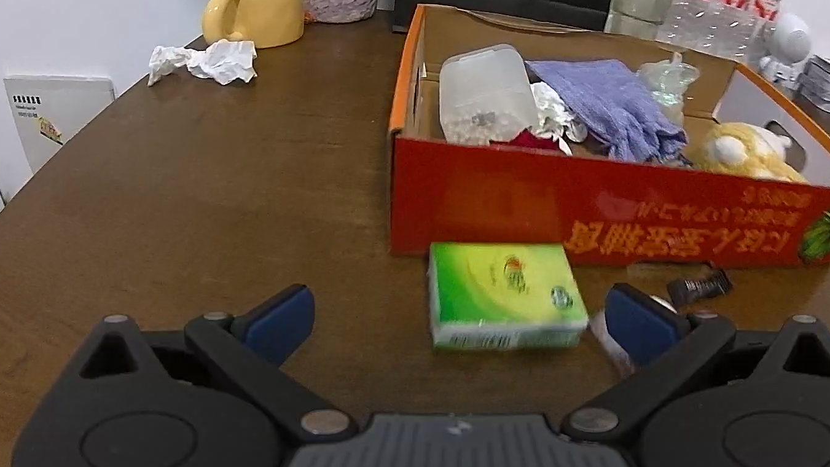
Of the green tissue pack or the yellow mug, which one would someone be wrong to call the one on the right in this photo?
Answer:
The yellow mug.
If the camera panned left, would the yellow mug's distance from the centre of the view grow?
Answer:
No.
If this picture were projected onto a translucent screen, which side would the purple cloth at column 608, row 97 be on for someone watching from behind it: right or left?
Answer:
Left.
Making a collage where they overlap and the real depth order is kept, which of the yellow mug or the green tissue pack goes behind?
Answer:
The yellow mug.
